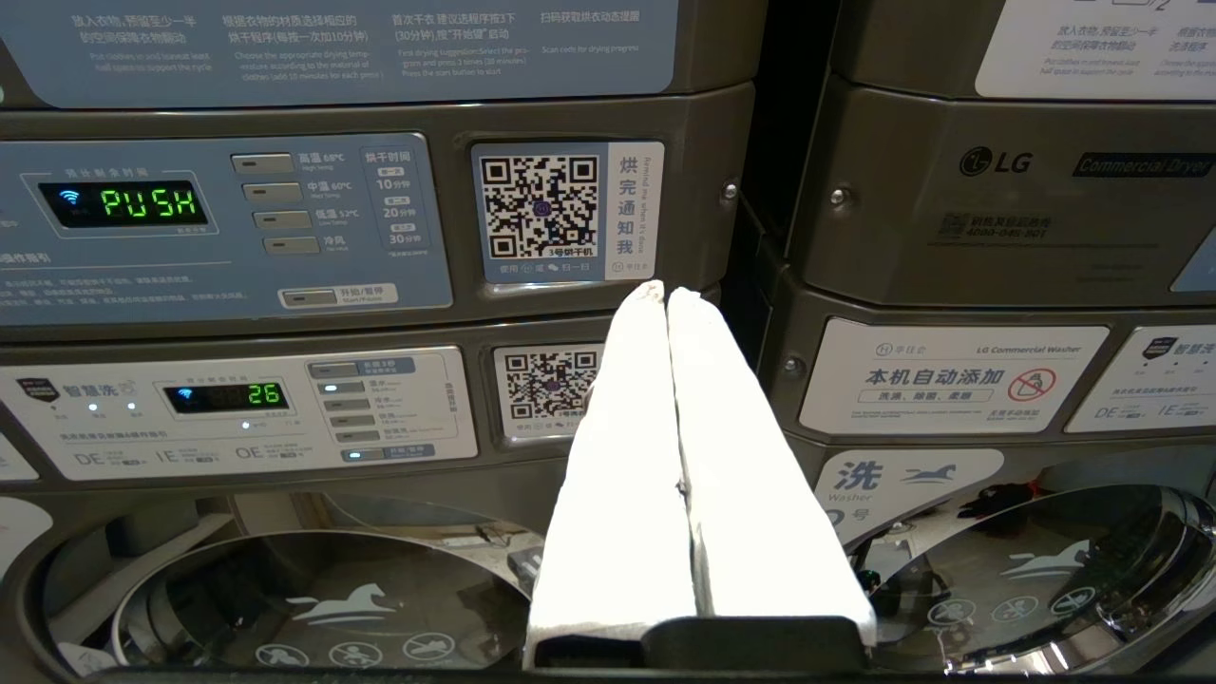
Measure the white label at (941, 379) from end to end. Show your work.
Real size ≈ 19.3 cm
Endpoints: (812, 375), (1074, 384)
Size in the image = √((1074 - 812)² + (384 - 375)²) = 262 px
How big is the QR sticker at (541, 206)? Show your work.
Real size ≈ 6.3 cm
Endpoints: (484, 208), (599, 205)
Size in the image = √((599 - 484)² + (208 - 205)²) = 115 px
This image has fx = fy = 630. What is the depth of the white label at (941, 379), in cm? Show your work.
Depth = focal length · real size / size in the image = 630 · 19.3 / 262 = 46.4 cm
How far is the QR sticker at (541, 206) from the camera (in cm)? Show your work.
Depth = focal length · real size / size in the image = 630 · 6.3 / 115 = 34.5 cm
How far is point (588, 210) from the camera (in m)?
0.34
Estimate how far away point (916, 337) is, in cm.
41.8
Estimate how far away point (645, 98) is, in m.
0.31
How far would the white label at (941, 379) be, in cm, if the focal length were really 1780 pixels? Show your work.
Depth = focal length · real size / size in the image = 1780 · 19.3 / 262 = 131.1 cm
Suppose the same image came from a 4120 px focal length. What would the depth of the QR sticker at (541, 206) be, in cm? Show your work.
Depth = focal length · real size / size in the image = 4120 · 6.3 / 115 = 225.7 cm
